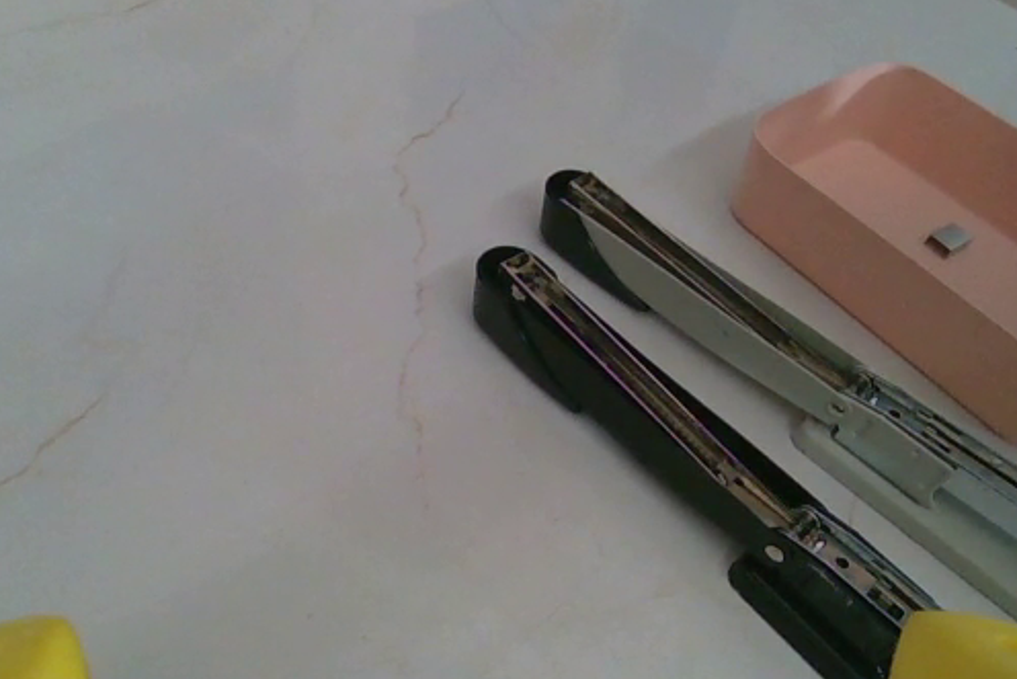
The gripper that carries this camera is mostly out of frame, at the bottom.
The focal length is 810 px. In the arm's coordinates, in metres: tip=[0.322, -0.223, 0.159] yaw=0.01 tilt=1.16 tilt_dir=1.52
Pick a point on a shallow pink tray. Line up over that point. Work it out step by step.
Shallow pink tray: pixel (876, 161)
Where the gripper would land: below the picture
Error right in the picture ≈ 0.224 m
Error up in the picture ≈ 0.310 m
Picture right, in the arm's axes = (cos(yaw), sin(yaw)) = (cos(0.01), sin(0.01)) = (1.000, 0.010)
Picture up, in the arm's axes = (-sin(yaw), cos(yaw)) = (-0.010, 1.000)
Move = error right × picture right + error up × picture up = 0.224 × (1.000, 0.010) + 0.310 × (-0.010, 1.000) = (0.221, 0.312) m
Target = tip + move = (0.322, -0.223) + (0.221, 0.312) = (0.543, 0.089) m
Distance to move = √(0.221² + 0.312²) = 0.382 m
Lined up to begin with (within 0.02 m)? 0.382 ≥ 0.02, so no
